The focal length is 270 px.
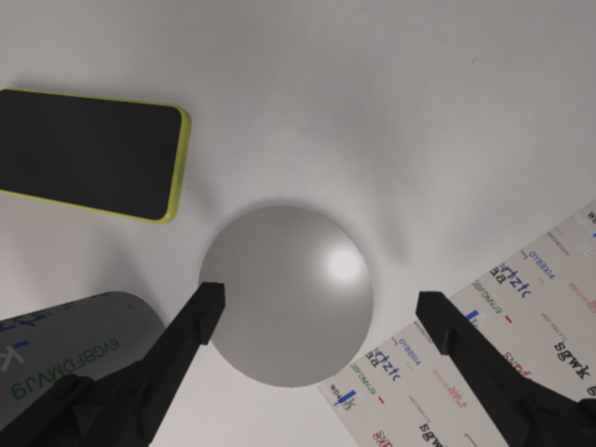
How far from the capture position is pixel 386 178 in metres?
0.140

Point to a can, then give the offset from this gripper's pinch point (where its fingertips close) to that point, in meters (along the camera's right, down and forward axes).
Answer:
(72, 345), offset (-0.103, 0.019, -0.002)

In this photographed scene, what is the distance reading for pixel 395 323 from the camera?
0.453 ft

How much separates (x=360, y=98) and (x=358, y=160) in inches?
1.28

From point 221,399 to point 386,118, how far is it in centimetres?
17.9

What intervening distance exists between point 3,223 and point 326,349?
9.20 inches

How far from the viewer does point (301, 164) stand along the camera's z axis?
0.148 metres

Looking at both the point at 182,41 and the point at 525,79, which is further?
the point at 182,41

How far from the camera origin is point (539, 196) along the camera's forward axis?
0.126m

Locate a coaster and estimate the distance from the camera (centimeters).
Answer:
(289, 295), 14.5 centimeters

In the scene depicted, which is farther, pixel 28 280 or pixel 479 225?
pixel 28 280

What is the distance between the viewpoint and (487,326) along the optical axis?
130 mm

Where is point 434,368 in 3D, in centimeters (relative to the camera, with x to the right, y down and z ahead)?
(6.7, 7.1, 13.4)

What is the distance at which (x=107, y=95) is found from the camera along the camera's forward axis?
17.4 centimetres

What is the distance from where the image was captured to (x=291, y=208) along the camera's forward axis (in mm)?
145

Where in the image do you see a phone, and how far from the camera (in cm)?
(94, 152), 16.5 cm

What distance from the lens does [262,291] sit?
0.486 feet

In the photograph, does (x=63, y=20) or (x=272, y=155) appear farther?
(x=63, y=20)

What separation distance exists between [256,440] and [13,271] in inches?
7.72

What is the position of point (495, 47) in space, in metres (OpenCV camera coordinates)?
(0.094, -0.084, 0.130)
